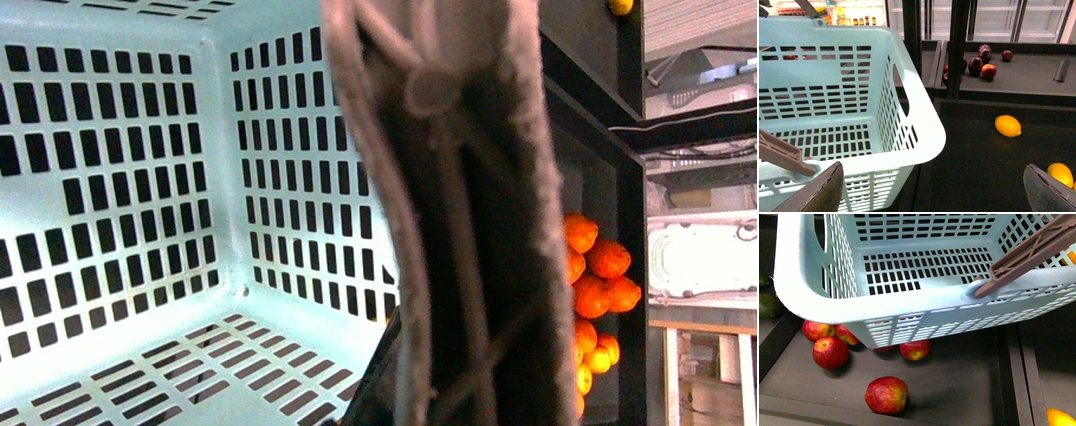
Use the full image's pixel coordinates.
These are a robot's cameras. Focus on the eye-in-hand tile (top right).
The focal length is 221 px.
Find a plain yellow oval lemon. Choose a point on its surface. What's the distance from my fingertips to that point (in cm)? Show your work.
Where the fingertips would meet: at (932, 171), depth: about 10.0 cm
Plain yellow oval lemon: at (1007, 126), depth: about 74.5 cm
Forward = object depth - fingertip depth = 74.5 - 10.0 = 64.5 cm
Right of the fingertips: about 30.6 cm
Down from the fingertips: about -0.6 cm
Total distance = sqrt(forward^2 + right^2 + down^2) = sqrt(64.5^2 + 30.6^2 + (-0.6)^2) = 71.4 cm
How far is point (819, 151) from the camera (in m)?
0.408
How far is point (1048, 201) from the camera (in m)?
0.084
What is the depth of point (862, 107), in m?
0.463
